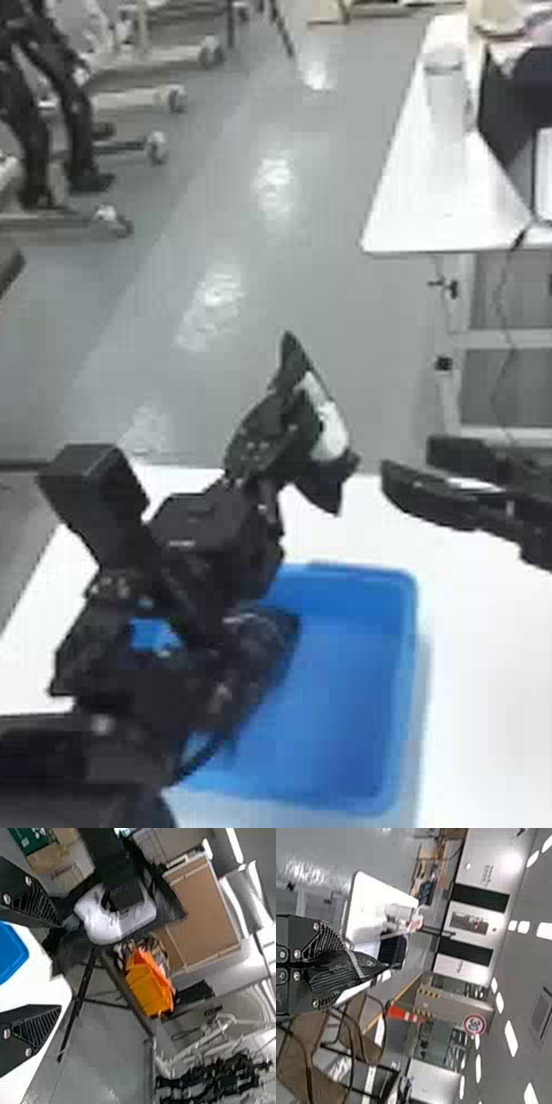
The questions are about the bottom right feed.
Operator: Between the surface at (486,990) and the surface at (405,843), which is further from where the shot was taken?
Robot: the surface at (486,990)
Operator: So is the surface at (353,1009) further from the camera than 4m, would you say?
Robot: no
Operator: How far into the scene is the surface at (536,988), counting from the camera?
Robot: 4.66m
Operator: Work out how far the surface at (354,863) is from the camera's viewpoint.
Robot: 2.42m
